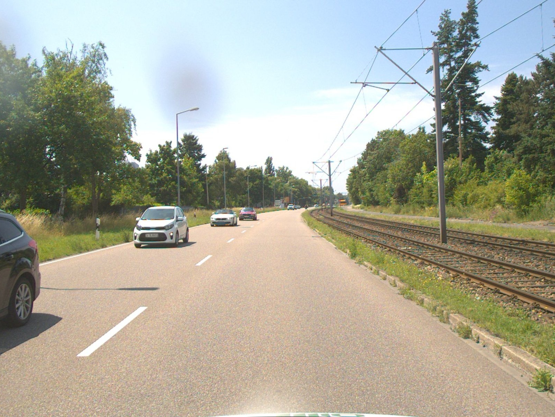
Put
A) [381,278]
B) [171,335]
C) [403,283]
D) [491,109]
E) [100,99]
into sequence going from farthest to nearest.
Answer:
[491,109], [100,99], [381,278], [403,283], [171,335]

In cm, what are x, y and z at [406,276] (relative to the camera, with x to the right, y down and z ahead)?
(247, 125, 1069)

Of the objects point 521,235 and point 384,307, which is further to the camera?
point 521,235

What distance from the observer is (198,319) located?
7.57m

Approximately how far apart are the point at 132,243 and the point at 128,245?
2.61 ft

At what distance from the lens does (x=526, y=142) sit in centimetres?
3434

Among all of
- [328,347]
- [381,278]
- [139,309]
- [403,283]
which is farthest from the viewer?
[381,278]

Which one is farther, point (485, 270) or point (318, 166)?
point (318, 166)

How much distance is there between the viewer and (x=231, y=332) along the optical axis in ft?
22.0

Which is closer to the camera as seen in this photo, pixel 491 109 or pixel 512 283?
pixel 512 283

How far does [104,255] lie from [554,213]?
29.4 metres

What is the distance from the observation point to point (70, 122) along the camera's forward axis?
3474 cm

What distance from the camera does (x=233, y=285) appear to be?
10.6 meters

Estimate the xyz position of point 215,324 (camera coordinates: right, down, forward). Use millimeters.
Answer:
(-799, 1412, 7208)

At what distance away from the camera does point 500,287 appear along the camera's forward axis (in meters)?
9.69

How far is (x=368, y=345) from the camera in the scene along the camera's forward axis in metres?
6.10

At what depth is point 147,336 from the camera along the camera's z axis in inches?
256

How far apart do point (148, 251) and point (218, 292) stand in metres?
9.48

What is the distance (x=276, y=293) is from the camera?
9.57 meters

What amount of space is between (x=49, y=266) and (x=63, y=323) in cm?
118

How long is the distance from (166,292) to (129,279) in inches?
77.1

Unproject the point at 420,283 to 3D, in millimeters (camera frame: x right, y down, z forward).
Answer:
(2531, 1265, 9827)

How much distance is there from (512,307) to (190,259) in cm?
978
